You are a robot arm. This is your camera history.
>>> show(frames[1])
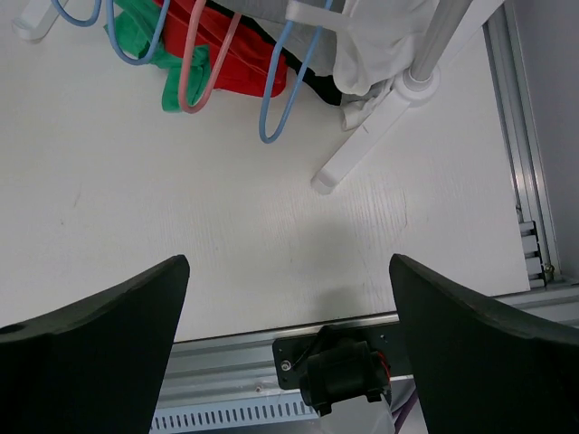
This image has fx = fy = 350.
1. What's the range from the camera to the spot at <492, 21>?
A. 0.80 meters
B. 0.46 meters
B. 0.46 meters
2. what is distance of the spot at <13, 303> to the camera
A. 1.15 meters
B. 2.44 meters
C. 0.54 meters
C. 0.54 meters
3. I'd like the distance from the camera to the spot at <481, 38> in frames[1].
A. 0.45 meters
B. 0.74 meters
A. 0.45 meters
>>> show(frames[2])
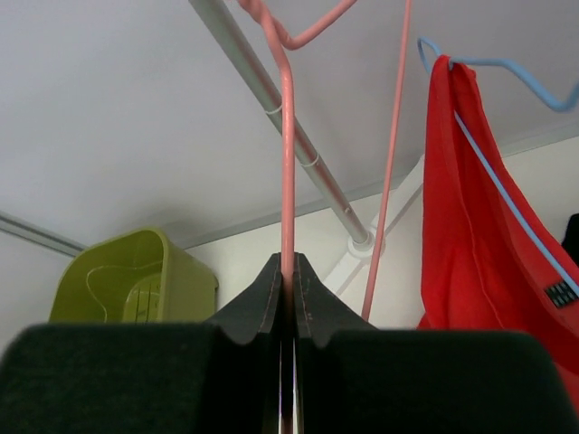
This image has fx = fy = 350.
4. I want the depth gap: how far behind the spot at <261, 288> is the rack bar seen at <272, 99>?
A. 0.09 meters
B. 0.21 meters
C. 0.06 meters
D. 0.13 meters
B. 0.21 meters
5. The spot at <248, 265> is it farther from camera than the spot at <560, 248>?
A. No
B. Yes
B. Yes
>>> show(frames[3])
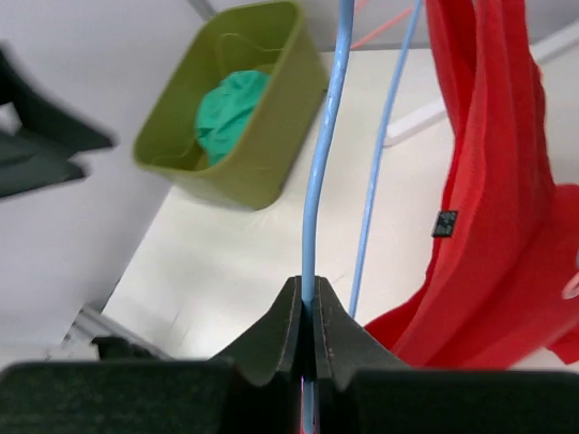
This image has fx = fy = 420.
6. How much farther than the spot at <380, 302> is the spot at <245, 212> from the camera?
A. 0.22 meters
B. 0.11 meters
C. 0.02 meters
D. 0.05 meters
A. 0.22 meters
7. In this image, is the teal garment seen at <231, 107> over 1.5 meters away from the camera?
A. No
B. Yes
A. No
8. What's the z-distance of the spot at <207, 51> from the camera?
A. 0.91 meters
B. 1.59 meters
A. 0.91 meters
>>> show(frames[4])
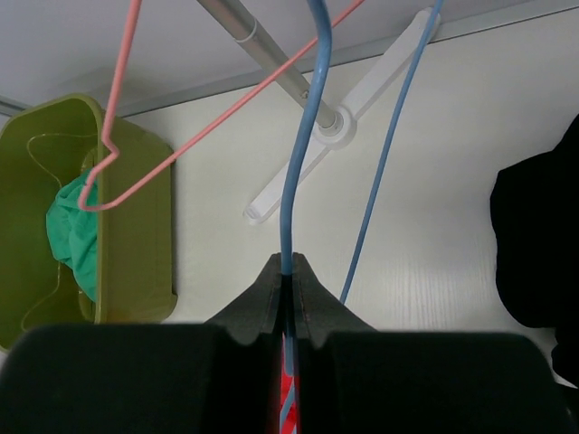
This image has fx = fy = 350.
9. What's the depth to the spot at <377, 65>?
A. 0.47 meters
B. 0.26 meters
A. 0.47 meters
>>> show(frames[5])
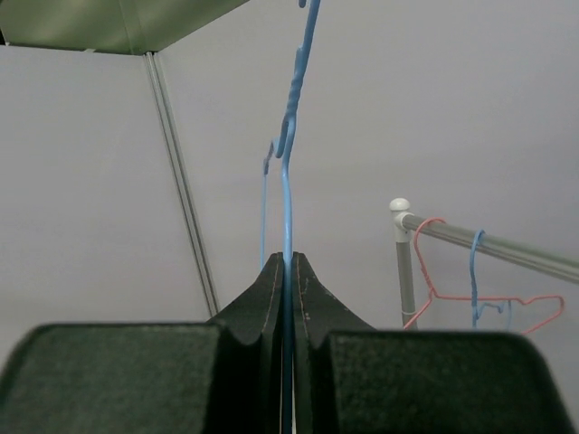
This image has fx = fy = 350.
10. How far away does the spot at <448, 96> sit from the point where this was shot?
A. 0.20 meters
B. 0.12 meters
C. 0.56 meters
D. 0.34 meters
C. 0.56 meters
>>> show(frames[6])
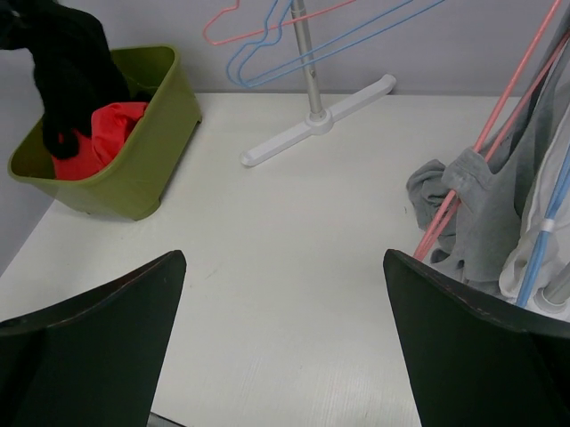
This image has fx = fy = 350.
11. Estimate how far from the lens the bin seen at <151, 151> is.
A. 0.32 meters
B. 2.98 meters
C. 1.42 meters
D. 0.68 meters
D. 0.68 meters
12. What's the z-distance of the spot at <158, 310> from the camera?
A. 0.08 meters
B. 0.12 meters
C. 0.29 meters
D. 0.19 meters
B. 0.12 meters
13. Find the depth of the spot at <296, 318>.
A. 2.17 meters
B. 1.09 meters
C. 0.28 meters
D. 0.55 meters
D. 0.55 meters
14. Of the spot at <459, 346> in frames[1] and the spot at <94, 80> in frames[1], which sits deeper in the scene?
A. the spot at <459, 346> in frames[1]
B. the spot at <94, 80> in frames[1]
B. the spot at <94, 80> in frames[1]
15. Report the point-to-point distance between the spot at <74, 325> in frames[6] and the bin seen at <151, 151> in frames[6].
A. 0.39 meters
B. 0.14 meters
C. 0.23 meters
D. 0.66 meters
D. 0.66 meters
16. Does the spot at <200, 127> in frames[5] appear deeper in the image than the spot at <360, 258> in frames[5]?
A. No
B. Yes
B. Yes
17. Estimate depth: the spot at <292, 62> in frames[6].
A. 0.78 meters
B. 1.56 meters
A. 0.78 meters
